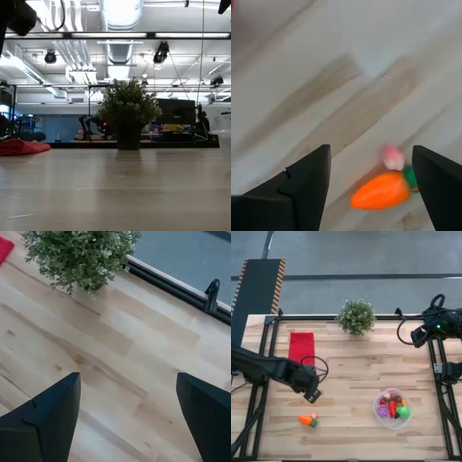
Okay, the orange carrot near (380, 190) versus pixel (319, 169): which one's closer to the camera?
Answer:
Pixel (319, 169).
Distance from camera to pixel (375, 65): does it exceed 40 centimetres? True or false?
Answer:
False.
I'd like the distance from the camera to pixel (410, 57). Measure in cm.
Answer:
28 centimetres.
